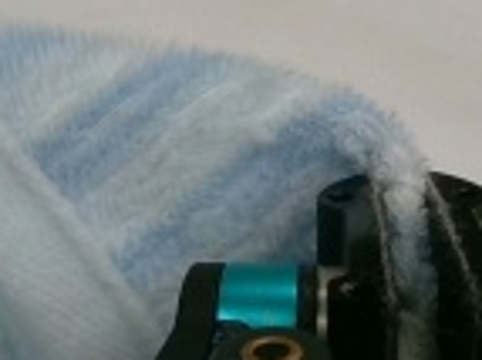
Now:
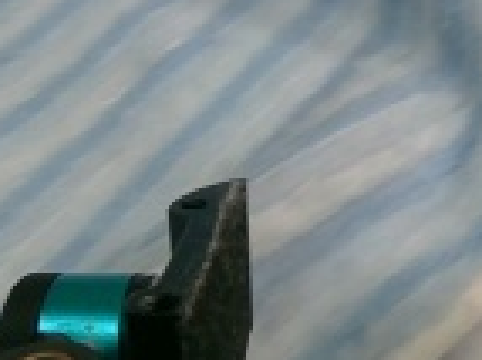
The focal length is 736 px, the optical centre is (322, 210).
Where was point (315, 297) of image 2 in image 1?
out of view
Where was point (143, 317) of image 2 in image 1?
on the gripper
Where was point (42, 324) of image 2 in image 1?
on the gripper
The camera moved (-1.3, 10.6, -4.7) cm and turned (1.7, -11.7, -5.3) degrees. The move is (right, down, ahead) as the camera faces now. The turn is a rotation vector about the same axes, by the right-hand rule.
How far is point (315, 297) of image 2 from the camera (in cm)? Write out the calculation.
Match in image 1: out of view, so can't triangulate
Depth by eye ≈ 13.8 cm
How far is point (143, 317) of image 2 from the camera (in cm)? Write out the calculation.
Match in image 1: it moves with the camera, so can't triangulate
Depth by eye ≈ 7.1 cm
